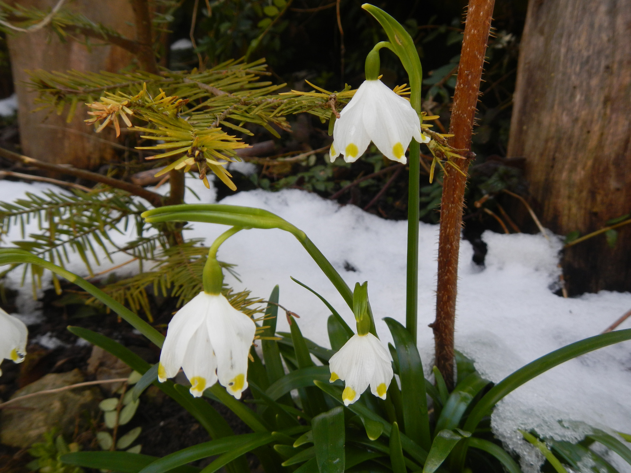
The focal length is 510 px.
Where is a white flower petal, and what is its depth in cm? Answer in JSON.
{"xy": [230, 344], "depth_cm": 11.9}
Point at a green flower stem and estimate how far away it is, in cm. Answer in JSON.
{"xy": [414, 79], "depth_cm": 14.2}
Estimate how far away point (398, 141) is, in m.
0.13
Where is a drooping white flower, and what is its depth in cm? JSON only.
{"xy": [208, 344], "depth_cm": 11.9}
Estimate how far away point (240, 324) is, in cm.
12.1
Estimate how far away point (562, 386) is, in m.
0.20
